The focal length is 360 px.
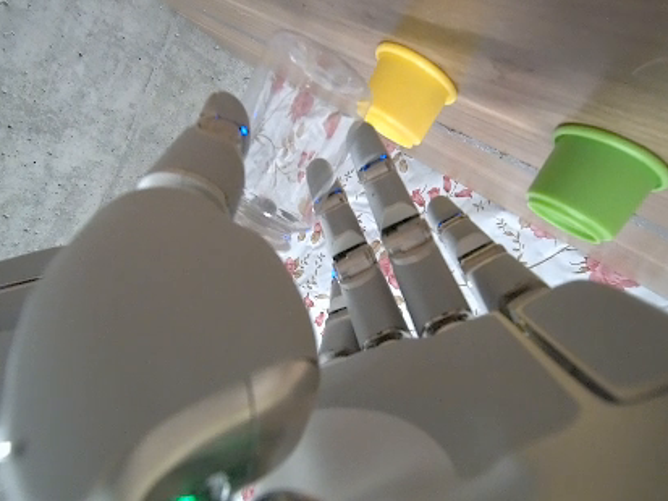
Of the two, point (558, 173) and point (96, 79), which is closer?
point (558, 173)

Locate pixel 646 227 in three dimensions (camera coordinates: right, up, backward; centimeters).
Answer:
(19.1, 1.3, -22.7)

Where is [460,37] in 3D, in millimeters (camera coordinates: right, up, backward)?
(51, 80, -151)

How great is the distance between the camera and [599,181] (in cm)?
15.2

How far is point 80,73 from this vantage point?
0.609 meters

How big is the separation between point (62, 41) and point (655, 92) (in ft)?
2.479

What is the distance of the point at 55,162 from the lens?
0.645 m

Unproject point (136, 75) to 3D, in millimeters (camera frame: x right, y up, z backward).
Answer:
(-372, 302, -671)

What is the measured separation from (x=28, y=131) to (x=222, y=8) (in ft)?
1.497

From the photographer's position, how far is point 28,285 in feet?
0.585

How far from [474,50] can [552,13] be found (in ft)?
0.155

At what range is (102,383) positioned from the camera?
0.145 ft

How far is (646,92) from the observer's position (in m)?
0.115

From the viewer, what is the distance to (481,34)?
0.139 meters

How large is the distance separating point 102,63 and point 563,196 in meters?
0.743

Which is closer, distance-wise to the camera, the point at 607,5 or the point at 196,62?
the point at 607,5

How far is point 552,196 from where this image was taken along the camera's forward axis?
0.533ft

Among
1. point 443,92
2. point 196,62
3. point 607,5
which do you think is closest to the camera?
point 607,5

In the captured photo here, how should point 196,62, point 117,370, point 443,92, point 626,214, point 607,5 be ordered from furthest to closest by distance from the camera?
1. point 196,62
2. point 443,92
3. point 626,214
4. point 607,5
5. point 117,370

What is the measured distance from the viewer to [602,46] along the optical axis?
10.7 cm

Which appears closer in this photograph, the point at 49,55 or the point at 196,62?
the point at 49,55
